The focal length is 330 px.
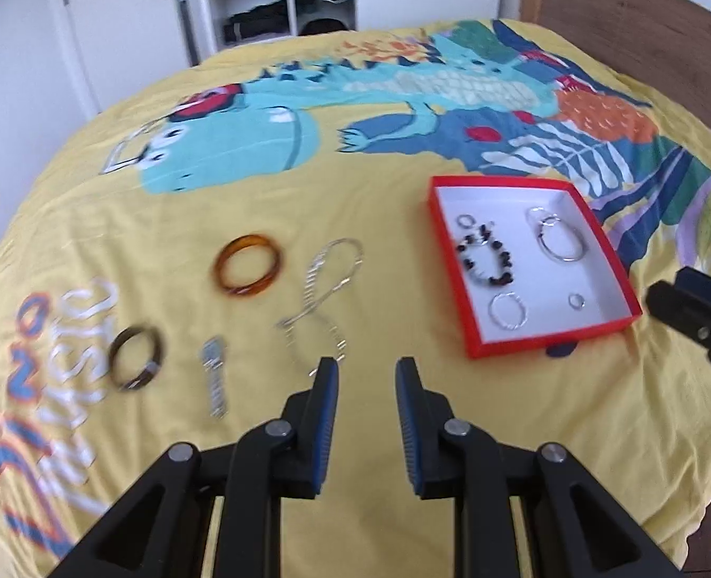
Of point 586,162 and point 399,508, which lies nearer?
point 399,508

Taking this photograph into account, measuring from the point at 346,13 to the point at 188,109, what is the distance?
146.1 cm

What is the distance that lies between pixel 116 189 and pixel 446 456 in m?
0.611

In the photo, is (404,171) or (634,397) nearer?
(634,397)

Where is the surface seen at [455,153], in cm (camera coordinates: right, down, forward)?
(14.4, -19.6, 42.4)

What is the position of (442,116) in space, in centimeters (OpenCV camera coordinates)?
(15.0, -30.0, 49.4)

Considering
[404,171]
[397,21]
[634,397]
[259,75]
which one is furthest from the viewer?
[397,21]

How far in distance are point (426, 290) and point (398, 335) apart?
2.17 inches

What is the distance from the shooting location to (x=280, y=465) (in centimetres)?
7.0

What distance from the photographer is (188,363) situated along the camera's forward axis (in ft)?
0.899

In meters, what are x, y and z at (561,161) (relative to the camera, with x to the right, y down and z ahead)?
(0.336, -0.208, 0.424)

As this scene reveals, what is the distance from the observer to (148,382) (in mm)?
261

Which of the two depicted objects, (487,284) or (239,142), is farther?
(239,142)

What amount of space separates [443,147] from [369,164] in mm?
120

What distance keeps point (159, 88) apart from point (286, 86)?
1.871 feet

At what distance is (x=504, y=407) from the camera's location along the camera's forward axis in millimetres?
237

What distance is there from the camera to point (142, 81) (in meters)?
1.361

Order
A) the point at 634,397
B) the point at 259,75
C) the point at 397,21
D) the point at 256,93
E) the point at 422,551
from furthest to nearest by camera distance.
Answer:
the point at 397,21 > the point at 259,75 > the point at 256,93 > the point at 634,397 > the point at 422,551

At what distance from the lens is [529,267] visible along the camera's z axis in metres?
0.316

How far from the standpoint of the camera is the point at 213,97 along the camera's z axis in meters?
0.598

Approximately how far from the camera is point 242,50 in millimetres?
809

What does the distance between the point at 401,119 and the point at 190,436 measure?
1.735 feet

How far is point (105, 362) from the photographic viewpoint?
0.268 metres
